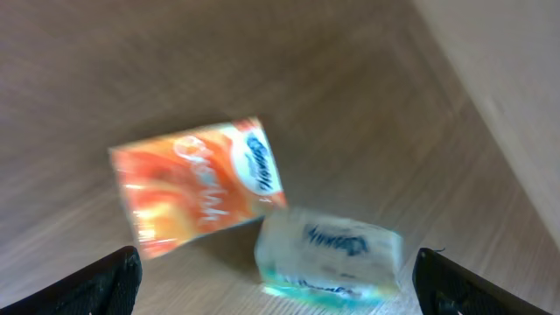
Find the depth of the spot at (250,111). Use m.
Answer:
0.190 metres
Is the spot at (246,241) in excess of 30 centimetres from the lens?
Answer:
No
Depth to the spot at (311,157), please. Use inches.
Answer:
8.0 inches
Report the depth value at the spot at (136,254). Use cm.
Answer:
9.3 centimetres
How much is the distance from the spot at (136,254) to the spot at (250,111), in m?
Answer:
0.119 metres
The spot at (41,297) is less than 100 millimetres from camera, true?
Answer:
Yes
